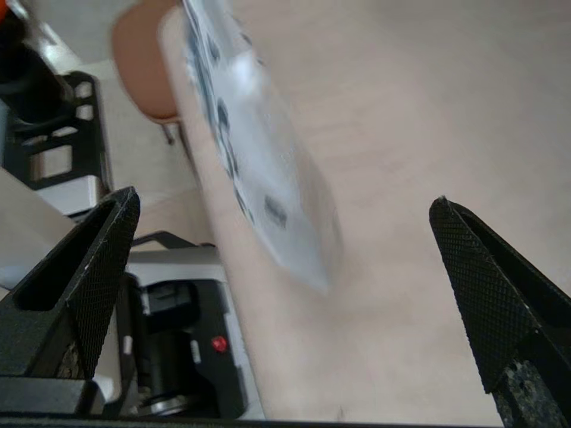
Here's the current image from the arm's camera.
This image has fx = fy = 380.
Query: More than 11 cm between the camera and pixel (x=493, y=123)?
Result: yes
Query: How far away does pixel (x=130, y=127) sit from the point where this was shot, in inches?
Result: 56.7
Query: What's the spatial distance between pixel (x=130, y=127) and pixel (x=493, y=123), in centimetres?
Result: 141.0
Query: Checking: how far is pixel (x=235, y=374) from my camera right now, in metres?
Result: 0.716
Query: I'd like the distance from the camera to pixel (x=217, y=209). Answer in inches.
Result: 11.1
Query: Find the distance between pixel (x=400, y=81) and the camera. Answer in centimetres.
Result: 30.5
